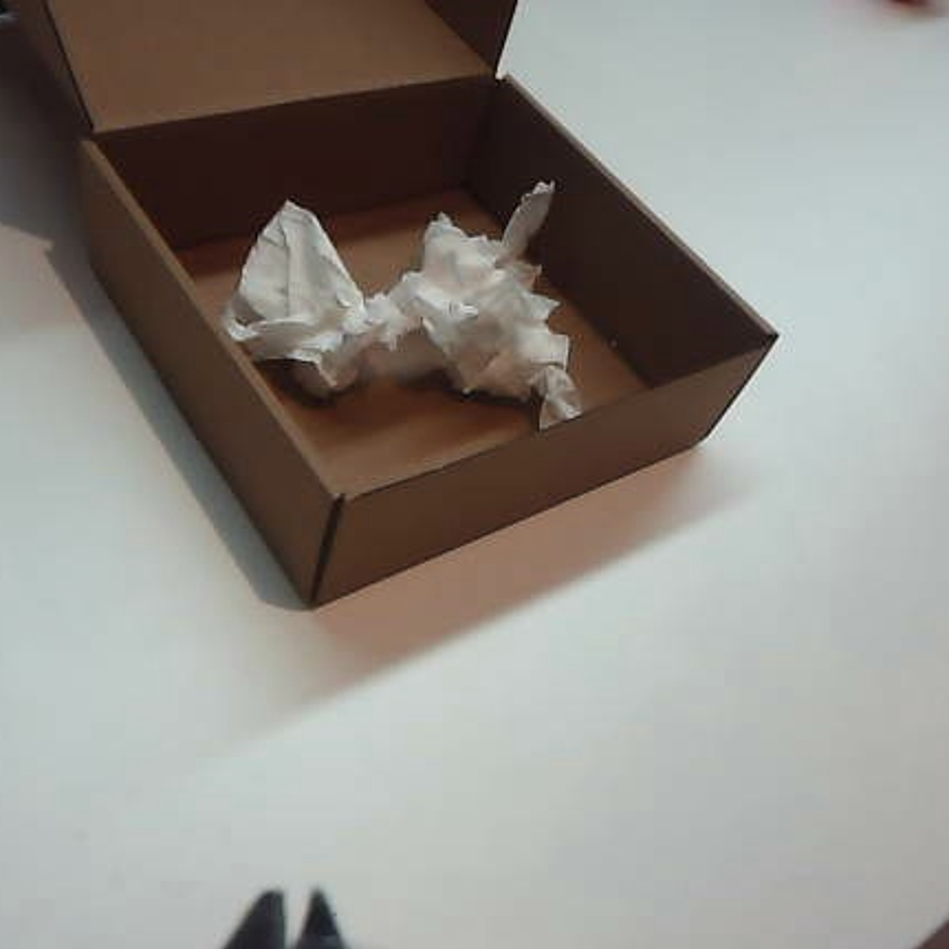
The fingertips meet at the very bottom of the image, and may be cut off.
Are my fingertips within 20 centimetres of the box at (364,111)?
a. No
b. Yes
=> a. No
